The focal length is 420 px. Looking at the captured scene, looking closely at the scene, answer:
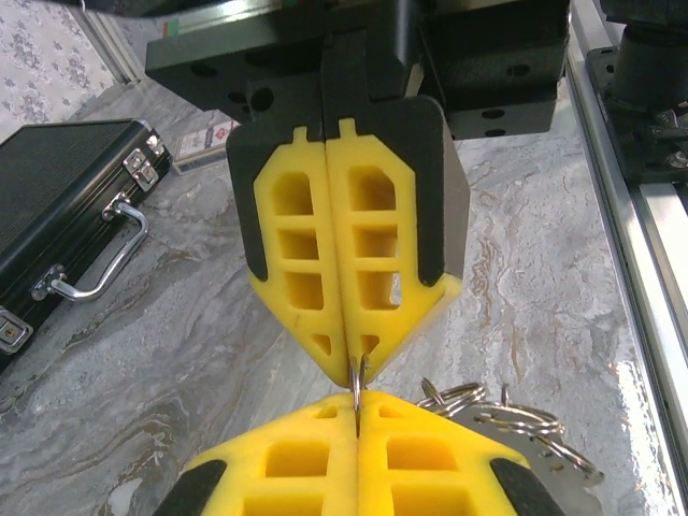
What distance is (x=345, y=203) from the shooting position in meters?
0.094

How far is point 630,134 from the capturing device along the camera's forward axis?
0.335 meters

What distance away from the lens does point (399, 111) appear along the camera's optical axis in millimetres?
86

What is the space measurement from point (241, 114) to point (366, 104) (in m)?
0.053

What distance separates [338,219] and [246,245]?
0.087ft

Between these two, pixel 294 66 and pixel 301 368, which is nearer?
pixel 294 66

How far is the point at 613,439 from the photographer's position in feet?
0.692

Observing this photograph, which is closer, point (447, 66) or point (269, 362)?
point (447, 66)

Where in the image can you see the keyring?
(357,388)

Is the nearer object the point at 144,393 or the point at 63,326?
the point at 144,393

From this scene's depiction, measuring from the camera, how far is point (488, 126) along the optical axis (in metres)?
0.129

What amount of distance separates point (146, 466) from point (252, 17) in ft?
0.880

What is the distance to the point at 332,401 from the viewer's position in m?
0.085

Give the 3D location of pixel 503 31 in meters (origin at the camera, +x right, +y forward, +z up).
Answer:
(0.036, 0.097, 0.052)

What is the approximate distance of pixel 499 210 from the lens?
1.077 ft

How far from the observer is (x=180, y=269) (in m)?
0.373

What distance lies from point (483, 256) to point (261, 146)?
9.32 inches

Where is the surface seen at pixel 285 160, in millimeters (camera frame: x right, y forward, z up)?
(-15, 98, 23)
